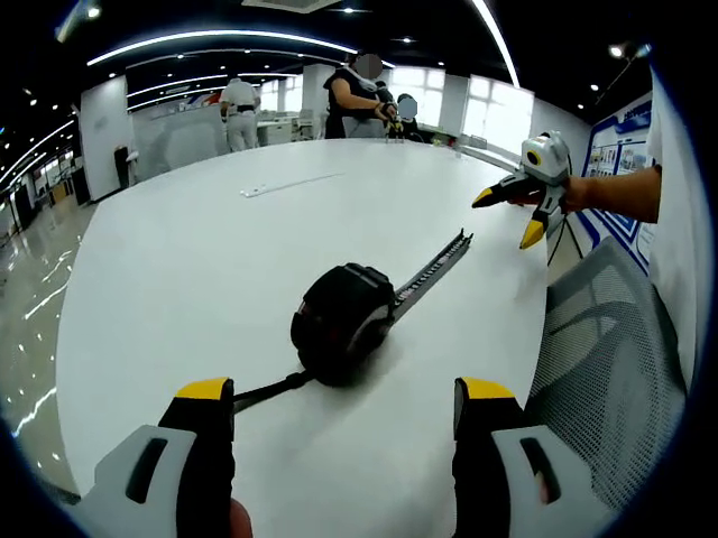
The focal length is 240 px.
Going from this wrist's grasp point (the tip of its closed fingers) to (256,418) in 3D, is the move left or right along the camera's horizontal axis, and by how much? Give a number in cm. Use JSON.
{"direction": "left", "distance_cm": 8.2}

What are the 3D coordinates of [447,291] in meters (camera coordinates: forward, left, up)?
(0.294, -0.122, -0.027)

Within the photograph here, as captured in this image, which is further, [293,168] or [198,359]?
[293,168]

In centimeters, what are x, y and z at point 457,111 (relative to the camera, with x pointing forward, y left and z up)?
(435.7, -248.5, 386.1)

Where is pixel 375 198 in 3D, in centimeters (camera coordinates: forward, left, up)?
(52.5, -4.9, 16.7)

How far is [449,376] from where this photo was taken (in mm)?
201

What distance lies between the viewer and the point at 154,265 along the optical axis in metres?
0.280

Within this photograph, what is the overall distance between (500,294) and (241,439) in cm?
35.8

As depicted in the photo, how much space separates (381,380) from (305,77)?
7286mm

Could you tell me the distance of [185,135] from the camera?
76.4 centimetres

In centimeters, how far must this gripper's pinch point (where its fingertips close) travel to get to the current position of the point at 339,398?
8.1

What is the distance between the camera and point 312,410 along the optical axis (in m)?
0.167

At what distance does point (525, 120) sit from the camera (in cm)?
347.6

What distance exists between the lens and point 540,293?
31.0 cm

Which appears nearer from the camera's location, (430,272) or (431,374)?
(431,374)

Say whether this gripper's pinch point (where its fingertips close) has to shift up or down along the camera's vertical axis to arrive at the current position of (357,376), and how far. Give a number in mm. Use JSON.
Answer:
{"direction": "down", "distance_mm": 35}

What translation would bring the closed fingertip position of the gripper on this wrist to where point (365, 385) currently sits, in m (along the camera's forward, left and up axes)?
(0.076, -0.006, -0.041)

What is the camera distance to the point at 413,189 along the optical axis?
24.44 inches

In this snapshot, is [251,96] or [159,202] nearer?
[159,202]

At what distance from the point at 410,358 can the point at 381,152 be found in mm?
1069

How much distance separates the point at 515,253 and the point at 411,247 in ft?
0.807

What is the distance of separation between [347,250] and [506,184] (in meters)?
0.282

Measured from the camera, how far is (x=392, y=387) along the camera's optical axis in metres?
0.191

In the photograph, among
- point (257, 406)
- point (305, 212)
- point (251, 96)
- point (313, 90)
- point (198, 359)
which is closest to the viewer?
point (257, 406)

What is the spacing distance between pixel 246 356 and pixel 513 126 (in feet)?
20.370

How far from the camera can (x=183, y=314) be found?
22.2 cm

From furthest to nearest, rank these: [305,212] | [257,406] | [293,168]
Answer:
1. [293,168]
2. [305,212]
3. [257,406]
